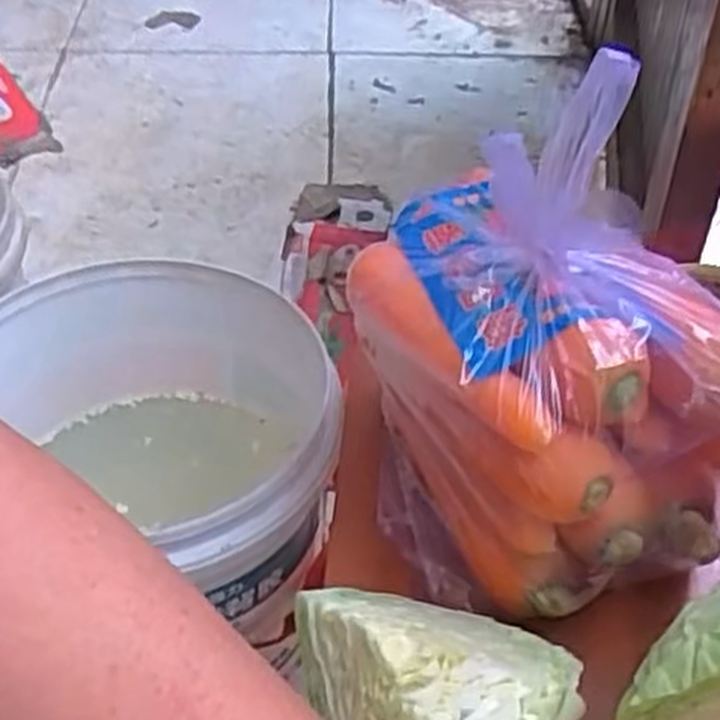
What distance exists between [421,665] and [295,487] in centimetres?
20.1

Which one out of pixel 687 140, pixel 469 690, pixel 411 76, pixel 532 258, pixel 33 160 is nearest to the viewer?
pixel 469 690

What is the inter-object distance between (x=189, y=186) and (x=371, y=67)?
38.0 centimetres

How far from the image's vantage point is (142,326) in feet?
2.445

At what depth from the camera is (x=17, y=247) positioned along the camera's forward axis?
31.15 inches

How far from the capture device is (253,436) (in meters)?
0.763

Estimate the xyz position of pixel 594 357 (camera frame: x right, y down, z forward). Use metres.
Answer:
(0.094, -0.001, 0.393)

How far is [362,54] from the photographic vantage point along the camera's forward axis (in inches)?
56.78

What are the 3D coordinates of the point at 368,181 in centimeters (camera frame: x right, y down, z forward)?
(1.1, -22.1, 123.1)

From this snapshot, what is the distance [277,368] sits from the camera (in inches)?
28.80

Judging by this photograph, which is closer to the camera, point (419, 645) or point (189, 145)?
point (419, 645)

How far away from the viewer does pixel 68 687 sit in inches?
9.62

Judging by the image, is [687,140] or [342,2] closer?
[687,140]

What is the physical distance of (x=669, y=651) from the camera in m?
0.362

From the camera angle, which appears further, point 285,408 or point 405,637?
point 285,408

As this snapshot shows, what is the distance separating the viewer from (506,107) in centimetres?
132.5

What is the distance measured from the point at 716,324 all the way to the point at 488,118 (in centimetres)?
95.5

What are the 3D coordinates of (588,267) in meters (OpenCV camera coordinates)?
(0.102, -0.041, 0.437)

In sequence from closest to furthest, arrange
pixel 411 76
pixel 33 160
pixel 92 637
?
pixel 92 637, pixel 33 160, pixel 411 76

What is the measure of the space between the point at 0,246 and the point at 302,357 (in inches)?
10.27

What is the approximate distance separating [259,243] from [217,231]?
0.054 metres

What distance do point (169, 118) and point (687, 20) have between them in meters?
0.675

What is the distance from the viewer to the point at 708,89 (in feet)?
2.276
